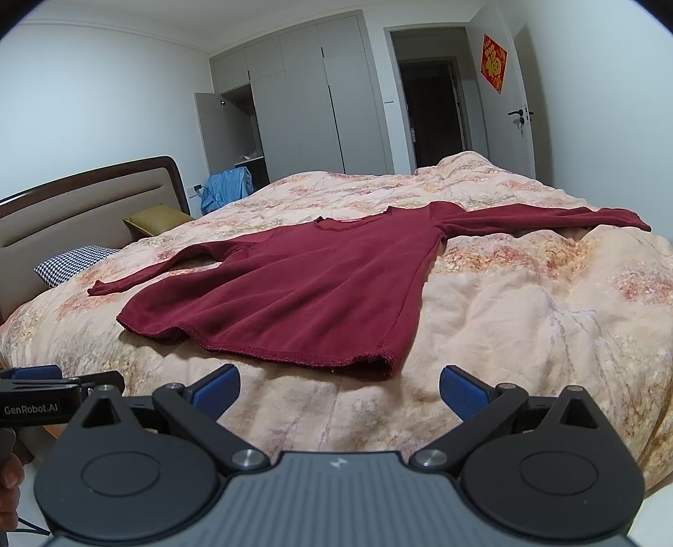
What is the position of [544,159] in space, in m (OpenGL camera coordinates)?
(1.752, 1.132, -2.105)

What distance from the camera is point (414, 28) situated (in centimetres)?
215.7

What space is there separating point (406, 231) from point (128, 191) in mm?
1992

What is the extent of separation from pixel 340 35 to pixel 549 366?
3.340m

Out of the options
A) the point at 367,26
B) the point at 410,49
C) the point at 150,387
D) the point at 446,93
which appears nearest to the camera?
the point at 150,387

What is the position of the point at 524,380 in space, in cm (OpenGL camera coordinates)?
(14.3, -6.9, -20.6)

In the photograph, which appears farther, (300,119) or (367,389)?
(300,119)

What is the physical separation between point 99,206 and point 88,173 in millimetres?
236

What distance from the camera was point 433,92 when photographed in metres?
3.605

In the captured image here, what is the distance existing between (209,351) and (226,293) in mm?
99

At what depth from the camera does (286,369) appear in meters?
0.266

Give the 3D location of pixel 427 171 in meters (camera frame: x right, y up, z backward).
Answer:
(0.478, 0.662, -1.601)

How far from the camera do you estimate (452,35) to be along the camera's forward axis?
249.8 centimetres

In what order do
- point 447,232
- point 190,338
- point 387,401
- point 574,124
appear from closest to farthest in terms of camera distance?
point 387,401
point 190,338
point 447,232
point 574,124

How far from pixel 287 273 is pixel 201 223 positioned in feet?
3.577

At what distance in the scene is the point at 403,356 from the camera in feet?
0.817

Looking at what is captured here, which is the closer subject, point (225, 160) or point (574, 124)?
point (574, 124)

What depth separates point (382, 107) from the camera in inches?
102.91

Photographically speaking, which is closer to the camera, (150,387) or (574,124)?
(150,387)

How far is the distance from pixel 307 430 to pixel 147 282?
20.59 inches

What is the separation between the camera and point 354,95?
2.599 m

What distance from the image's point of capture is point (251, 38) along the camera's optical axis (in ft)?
8.051

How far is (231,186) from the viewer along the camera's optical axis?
2.727 metres
